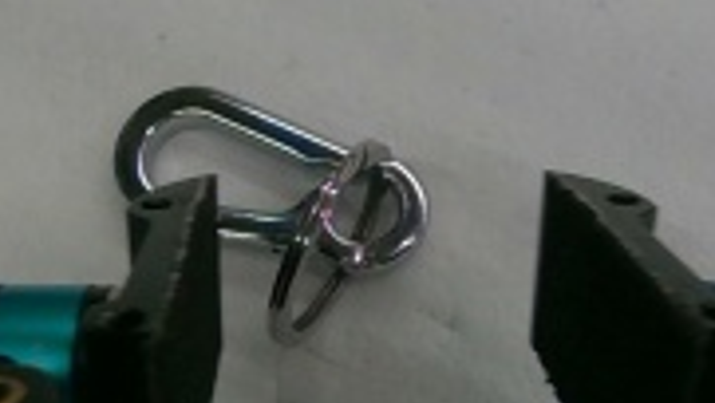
<question>What depth would a depth sensor at the camera report for the silver carabiner at (215, 136)? No need to be exact. Spell it out.</question>
<answer>Five inches.</answer>
<question>quick q: the spot at pixel (503, 333) farther from cam than the spot at pixel (566, 227)? Write 1 for yes and 0 for no.</question>
<answer>1</answer>
<question>What distance is the spot at pixel (452, 61) from the camera at? No need to be exact. Spell it out.</question>
<answer>Five inches.</answer>
<question>Please report the distance between the lens and the spot at pixel (250, 215). No need to be exact. Spell it out.</question>
<answer>Five inches.</answer>
<question>Of the spot at pixel (156, 250) and the spot at pixel (345, 294), is the latter farther from the camera? Write 1 for yes and 0 for no.</question>
<answer>1</answer>
<question>How far away from the viewer does the spot at pixel (282, 270) sit? No need to be exact. Spell it out.</question>
<answer>Five inches.</answer>
